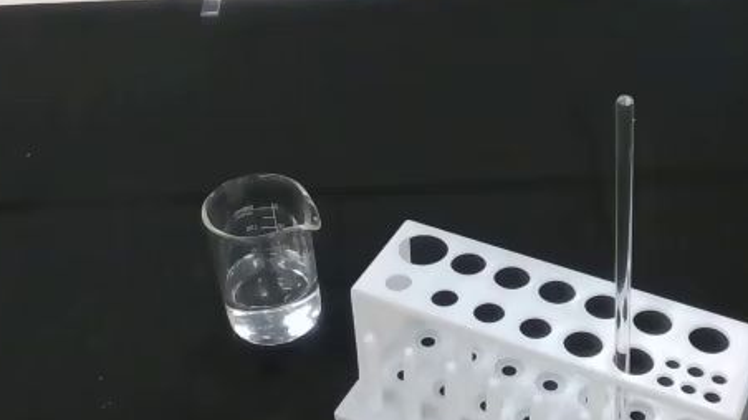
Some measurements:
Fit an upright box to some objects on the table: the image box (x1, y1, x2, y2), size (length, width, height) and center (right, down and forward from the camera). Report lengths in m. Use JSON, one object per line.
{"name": "glass beaker", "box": [202, 174, 321, 346], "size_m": [0.070, 0.068, 0.097], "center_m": [-0.071, 0.036, 0.677]}

